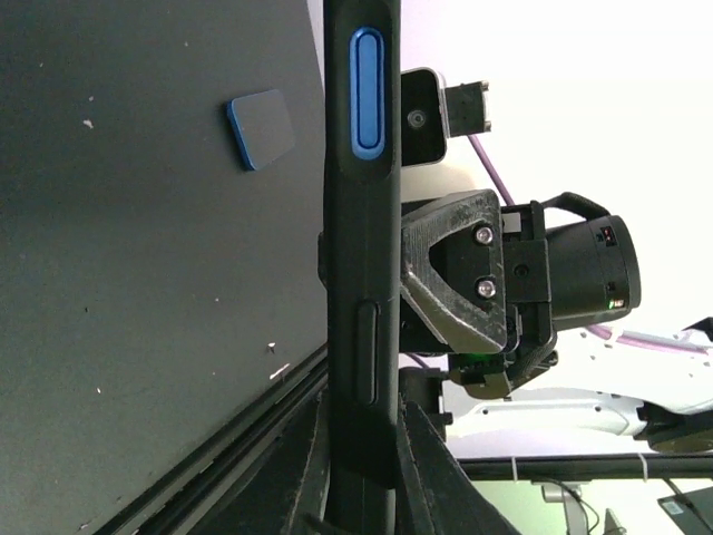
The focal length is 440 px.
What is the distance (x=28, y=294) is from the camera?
0.215 metres

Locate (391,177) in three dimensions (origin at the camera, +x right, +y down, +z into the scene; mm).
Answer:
(6, -17, 79)

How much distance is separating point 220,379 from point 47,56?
0.243 meters

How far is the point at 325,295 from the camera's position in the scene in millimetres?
598

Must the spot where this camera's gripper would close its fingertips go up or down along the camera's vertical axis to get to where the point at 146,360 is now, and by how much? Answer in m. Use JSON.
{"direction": "down", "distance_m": 0.025}

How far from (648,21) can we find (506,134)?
0.252 m

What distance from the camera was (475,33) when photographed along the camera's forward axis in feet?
2.374

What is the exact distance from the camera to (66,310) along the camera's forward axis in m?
0.233

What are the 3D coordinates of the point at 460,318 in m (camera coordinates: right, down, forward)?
(0.034, 0.016, 0.146)

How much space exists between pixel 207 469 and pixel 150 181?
21.5 cm

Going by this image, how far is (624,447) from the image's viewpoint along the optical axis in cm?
72.8

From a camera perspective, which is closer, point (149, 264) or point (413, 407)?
point (413, 407)

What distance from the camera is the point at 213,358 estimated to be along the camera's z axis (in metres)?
0.347

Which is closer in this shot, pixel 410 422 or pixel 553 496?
pixel 410 422

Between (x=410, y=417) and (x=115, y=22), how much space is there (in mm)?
340

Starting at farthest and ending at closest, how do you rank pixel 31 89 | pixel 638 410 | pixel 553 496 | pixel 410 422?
pixel 553 496 → pixel 638 410 → pixel 31 89 → pixel 410 422

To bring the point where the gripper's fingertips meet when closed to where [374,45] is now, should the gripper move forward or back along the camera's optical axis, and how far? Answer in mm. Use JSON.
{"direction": "back", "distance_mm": 20}

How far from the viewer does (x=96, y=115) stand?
0.269 metres

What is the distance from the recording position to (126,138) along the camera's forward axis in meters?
0.291

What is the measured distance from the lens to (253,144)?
17.99 inches

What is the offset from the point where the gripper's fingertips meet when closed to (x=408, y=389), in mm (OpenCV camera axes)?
(56, 98, 389)

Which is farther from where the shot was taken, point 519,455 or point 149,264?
point 519,455

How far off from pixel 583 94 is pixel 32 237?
0.751m

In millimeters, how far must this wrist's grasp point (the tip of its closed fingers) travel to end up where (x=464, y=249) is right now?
95

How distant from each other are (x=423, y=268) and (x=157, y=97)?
0.955ft

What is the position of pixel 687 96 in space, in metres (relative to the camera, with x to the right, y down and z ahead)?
(0.495, -0.261, 0.648)

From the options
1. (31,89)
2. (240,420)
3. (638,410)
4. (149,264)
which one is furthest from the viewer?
(638,410)
